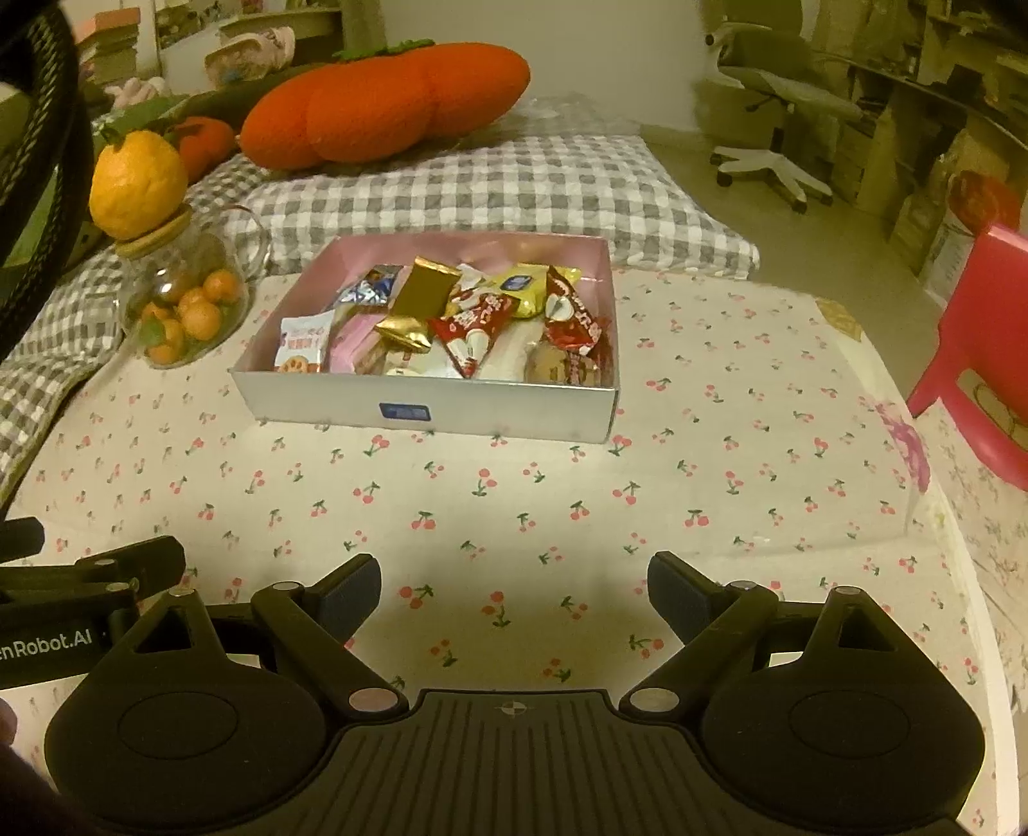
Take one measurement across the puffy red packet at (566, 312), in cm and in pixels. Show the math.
Real size ≈ 3.1 cm
Edges: (546, 327), (581, 301)
Size in the image = sqrt((581 - 546)^2 + (327 - 301)^2) = 44 px
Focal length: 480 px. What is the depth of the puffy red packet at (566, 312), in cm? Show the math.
Depth = focal length * real size / size in the image = 480 * 3.1 / 44 = 33.8 cm
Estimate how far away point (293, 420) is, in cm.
30.5
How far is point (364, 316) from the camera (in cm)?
33.4
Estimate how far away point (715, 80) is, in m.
1.305
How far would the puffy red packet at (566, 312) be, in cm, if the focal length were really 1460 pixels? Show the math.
Depth = focal length * real size / size in the image = 1460 * 3.1 / 44 = 102.9 cm
